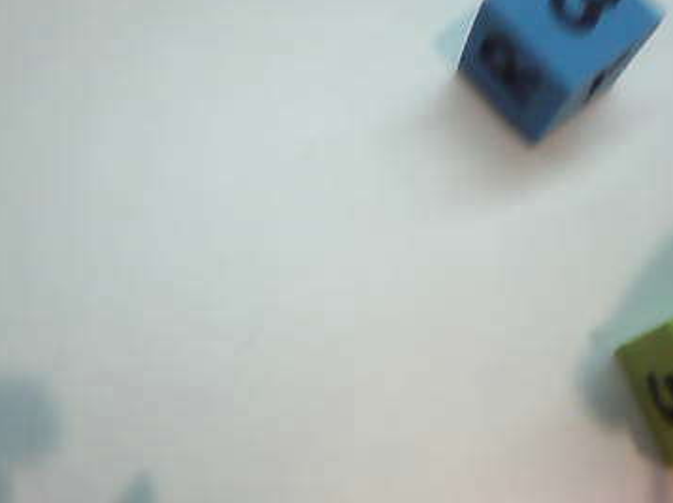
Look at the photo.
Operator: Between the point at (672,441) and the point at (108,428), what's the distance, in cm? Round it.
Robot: 21 cm
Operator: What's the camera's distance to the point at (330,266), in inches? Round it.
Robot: 14 in
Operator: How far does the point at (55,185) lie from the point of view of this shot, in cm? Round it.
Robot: 35 cm
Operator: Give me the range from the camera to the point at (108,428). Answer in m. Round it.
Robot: 0.33 m
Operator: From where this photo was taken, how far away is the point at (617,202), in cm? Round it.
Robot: 36 cm
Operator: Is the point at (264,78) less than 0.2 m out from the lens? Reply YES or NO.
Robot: NO
